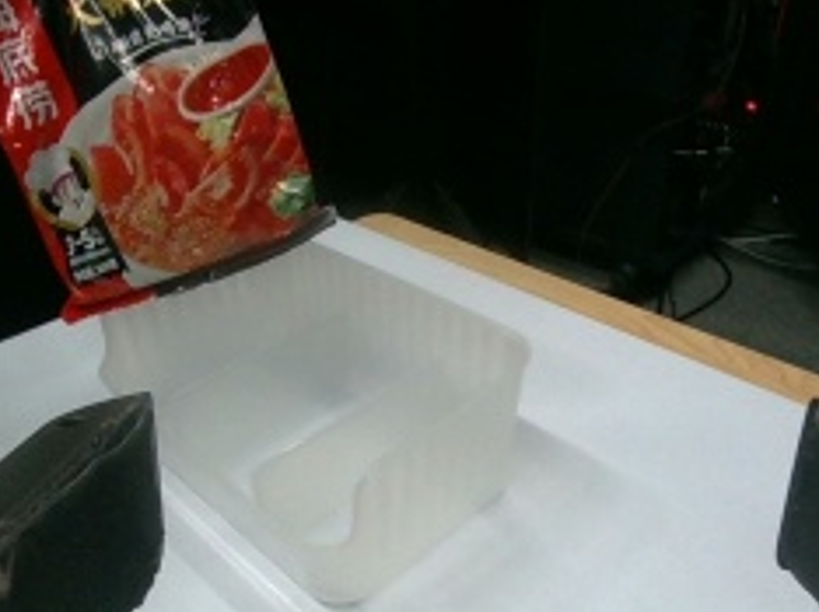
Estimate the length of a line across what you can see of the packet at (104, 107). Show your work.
Actual size ≈ 13.1 cm
Endpoints: (4, 149), (266, 41)
Apparent size = √((266 − 4)² + (149 − 41)²) = 283 px
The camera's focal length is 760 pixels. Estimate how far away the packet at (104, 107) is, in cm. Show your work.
Depth = focal length × actual size / apparent size = 760 × 13.1 / 283 = 35.2 cm
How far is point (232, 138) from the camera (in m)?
0.36
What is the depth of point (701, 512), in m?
0.40
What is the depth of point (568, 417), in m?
0.46
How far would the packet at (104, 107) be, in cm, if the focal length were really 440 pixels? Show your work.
Depth = focal length × actual size / apparent size = 440 × 13.1 / 283 = 20.4 cm
